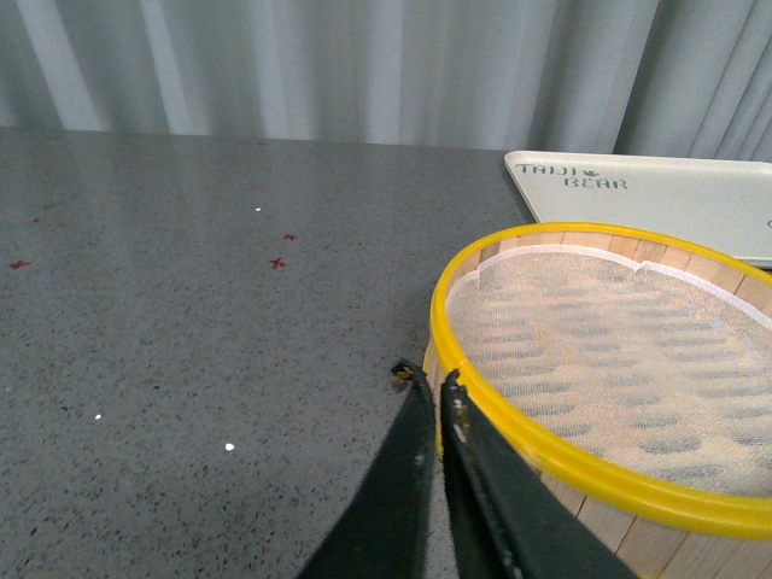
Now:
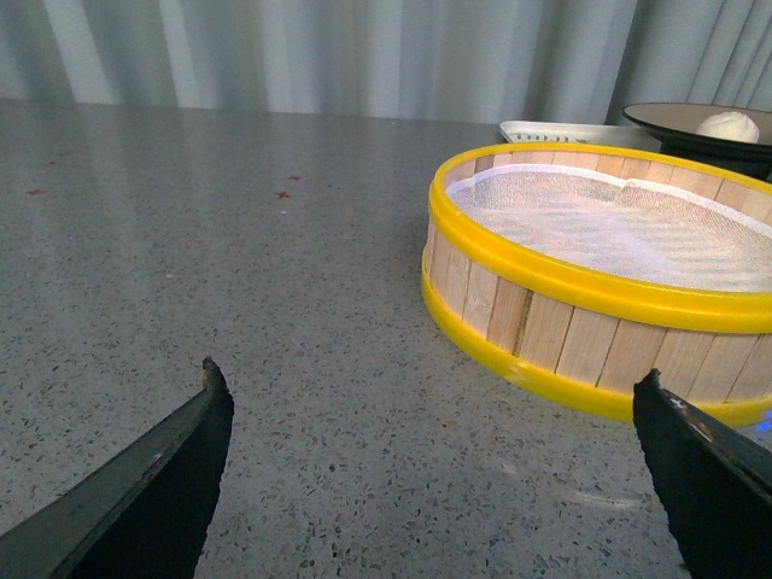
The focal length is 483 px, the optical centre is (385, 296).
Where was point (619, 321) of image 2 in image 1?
[635, 518]
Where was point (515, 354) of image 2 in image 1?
hidden
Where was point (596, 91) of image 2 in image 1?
[606, 116]
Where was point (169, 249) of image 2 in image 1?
[157, 346]
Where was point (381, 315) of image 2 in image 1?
[380, 442]
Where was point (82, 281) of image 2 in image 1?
[65, 398]
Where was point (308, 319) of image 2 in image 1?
[302, 449]
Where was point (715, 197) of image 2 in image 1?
[736, 291]
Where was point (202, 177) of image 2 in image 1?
[193, 238]
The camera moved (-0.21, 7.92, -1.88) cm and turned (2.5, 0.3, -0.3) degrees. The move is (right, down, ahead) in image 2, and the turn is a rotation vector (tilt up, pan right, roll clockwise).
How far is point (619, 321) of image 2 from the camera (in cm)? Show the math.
In image 1: (635, 518)
Lens distortion: small
Corrected for the turn = (635, 518) rotated by (-2.5, -0.3, 0.3) degrees = (636, 545)
Disparity in y = 545 − 321 = 224 px
Pixels from centre = 545 − 296 = 249 px
Depth = (focal length × move down − pixels from centre × move ahead) ÷ disparity = (483 × 7.92 − 249 × (-1.88)) ÷ 224 = (3825.36 − (-468.12)) ÷ 224 = 4293.48 ÷ 224 = 19.2 cm
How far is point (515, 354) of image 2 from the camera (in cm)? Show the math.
In image 1: hidden, so can't triangulate
Depth ≈ 22.3 cm
